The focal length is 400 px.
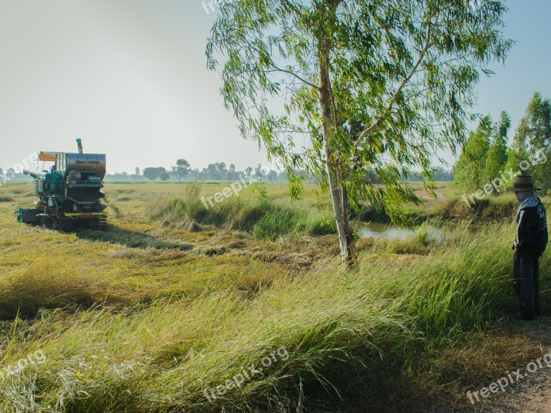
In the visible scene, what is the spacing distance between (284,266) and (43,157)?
35.3ft

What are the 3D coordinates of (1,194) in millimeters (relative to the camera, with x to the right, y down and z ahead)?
(-24033, -1082, 34438)

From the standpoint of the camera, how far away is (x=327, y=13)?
18.9ft

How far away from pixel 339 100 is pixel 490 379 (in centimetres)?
441

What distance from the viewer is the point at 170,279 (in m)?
7.75

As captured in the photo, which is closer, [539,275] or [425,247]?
[539,275]

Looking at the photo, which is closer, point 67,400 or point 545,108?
point 67,400

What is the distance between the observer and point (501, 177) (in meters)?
28.1

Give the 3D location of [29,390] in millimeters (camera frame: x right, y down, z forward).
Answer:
(-1590, 1194, 2548)

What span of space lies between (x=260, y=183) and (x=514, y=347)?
4487 mm

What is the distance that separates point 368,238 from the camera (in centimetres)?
1249

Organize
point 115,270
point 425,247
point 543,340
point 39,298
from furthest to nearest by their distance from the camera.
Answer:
point 425,247, point 115,270, point 39,298, point 543,340

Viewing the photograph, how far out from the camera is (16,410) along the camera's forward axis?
2.41 meters

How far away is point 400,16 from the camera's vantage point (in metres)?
5.79

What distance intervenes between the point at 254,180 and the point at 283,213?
8755 mm

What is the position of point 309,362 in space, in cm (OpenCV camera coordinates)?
(28, 129, 333)

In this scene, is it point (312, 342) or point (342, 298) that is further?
point (342, 298)

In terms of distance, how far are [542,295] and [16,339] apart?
272 inches

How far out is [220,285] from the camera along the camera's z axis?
660cm

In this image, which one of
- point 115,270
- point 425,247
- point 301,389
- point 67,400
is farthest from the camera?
point 425,247

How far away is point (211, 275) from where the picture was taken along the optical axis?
7.64 m

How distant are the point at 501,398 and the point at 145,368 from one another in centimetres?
302

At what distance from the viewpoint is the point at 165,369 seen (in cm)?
314
